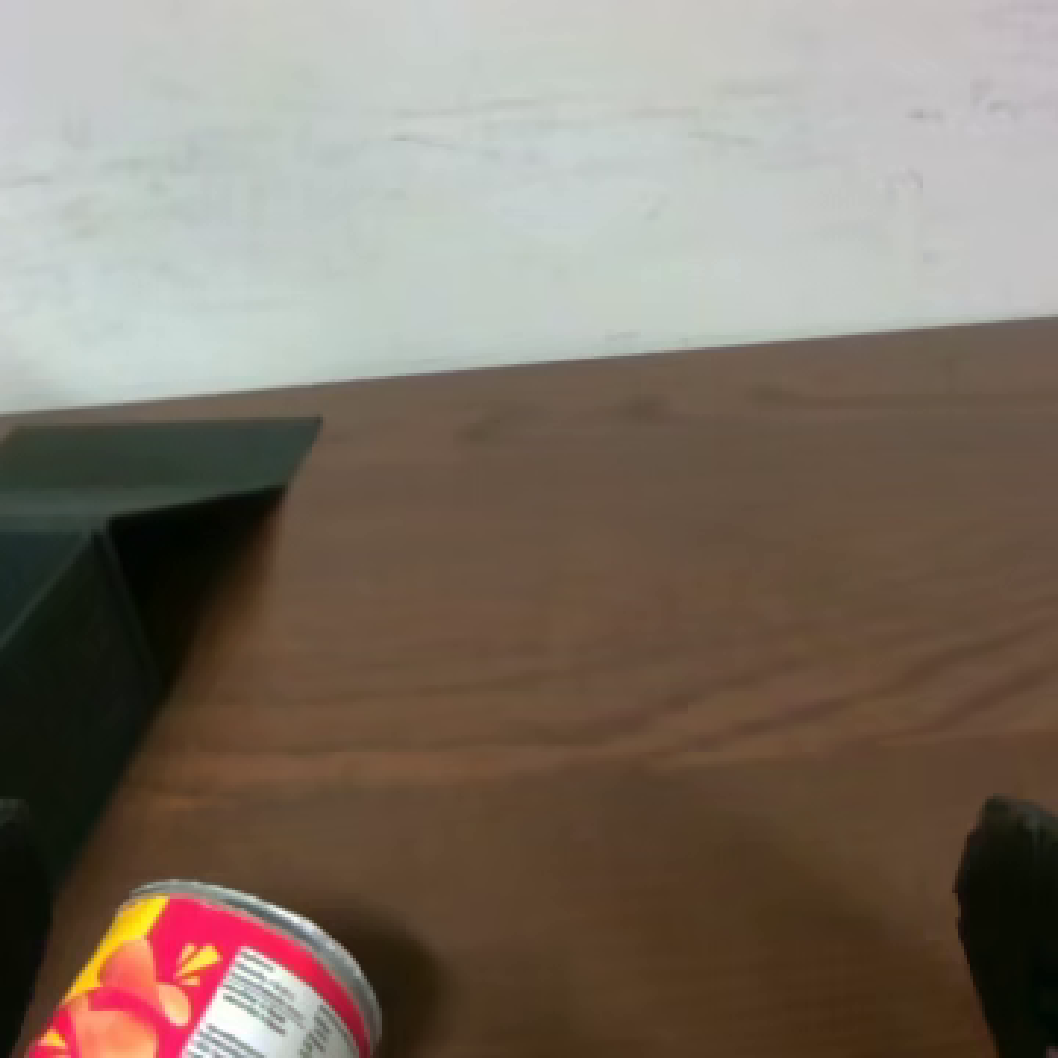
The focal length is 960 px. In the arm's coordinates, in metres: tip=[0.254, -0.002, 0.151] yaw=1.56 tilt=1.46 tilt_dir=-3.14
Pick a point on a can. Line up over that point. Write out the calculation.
Can: pixel (216, 980)
Going straight down, the gripper lands: below the picture
Offset right in the picture ≈ -0.067 m
Offset up in the picture ≈ 0.052 m
Picture right, in the arm's axes = (cos(yaw), sin(yaw)) = (cos(1.56), sin(1.56)) = (0.011, 1.000)
Picture up, in the arm's axes = (-sin(yaw), cos(yaw)) = (-1.000, 0.011)
Move = offset right * picture right + offset up * picture up = -0.067 * (0.011, 1.000) + 0.052 * (-1.000, 0.011) = (-0.053, -0.066) m
New position = tip + move = (0.254, -0.002) + (-0.053, -0.066) = (0.201, -0.068) m
Distance to move = sqrt((-0.053)^2 + (-0.066)^2) = 0.085 m
Lined up before the move (within 0.02 m)? 0.085 >= 0.02, so no
